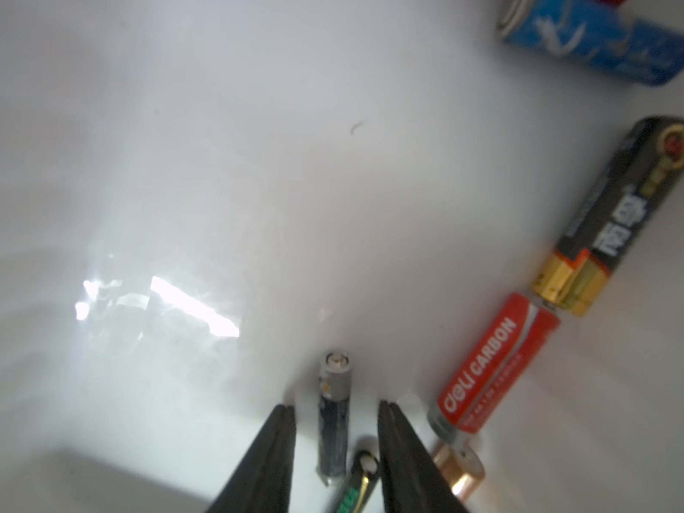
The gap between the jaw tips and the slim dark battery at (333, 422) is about 6 mm.
